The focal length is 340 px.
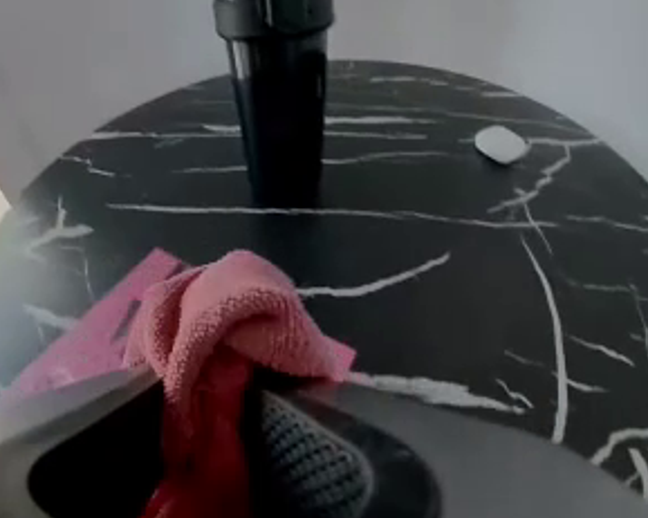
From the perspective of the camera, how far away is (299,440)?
0.08 m

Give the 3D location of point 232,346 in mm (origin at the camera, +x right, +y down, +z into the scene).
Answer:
(-24, 25, 93)

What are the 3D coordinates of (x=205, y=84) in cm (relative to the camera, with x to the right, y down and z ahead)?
(-19.7, -31.3, 53.0)

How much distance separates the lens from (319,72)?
9.38 inches

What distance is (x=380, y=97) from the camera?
486mm

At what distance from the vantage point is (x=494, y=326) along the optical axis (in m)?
0.26

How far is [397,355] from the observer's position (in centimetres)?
23.8

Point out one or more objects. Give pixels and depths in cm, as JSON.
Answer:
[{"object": "black bottle", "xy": [279, 88], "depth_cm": 23.2}, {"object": "bunched pink cloth", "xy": [234, 335], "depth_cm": 9.2}]

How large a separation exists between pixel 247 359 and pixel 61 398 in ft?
0.17

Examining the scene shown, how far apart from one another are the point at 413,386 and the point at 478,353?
2.14 inches

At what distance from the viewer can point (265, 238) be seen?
297 millimetres

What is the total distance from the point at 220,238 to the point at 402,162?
0.22m

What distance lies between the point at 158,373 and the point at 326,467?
5.3 cm

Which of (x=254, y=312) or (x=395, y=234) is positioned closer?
(x=254, y=312)

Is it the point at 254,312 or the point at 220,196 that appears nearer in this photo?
the point at 254,312

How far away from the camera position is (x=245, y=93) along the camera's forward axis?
240 millimetres

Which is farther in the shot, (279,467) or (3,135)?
(3,135)

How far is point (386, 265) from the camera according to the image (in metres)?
0.29
